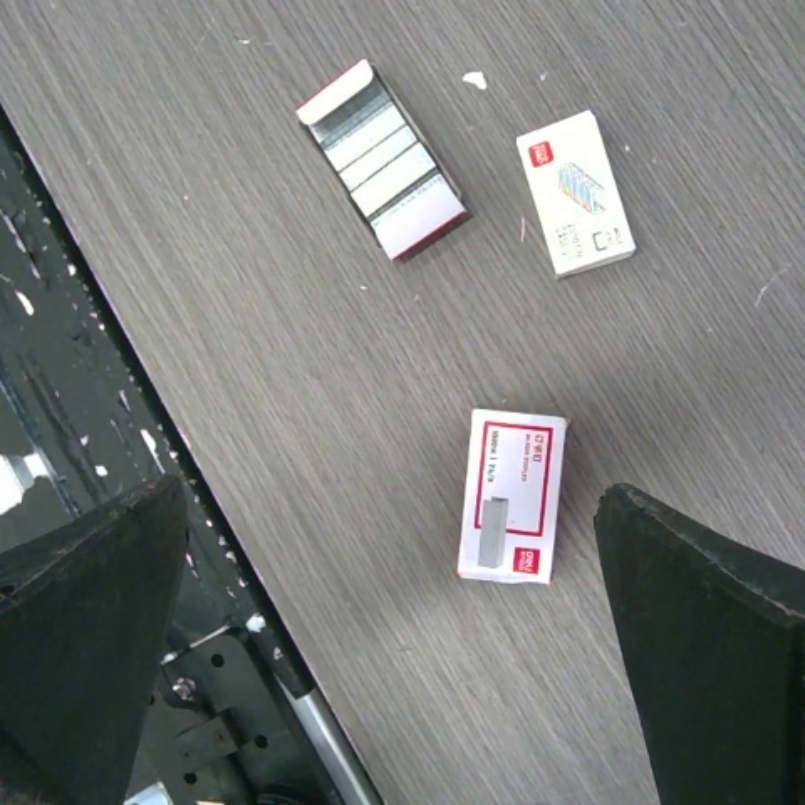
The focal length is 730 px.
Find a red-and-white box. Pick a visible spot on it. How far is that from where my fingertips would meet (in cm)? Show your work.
Where the fingertips would meet: pixel (389, 499), depth ≈ 14.9 cm
Red-and-white box: pixel (519, 440), depth ≈ 28.2 cm
Forward = object depth - fingertip depth = 28.2 - 14.9 = 13.3 cm
Right of the fingertips ≈ 4.8 cm
Down from the fingertips ≈ -0.7 cm
Straight-line distance = √(forward² + right² + down²) = √(13.3² + 4.8² + (-0.7)²) = 14.2 cm
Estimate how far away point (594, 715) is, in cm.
29.5
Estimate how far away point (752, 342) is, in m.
0.278
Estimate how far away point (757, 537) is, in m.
0.280
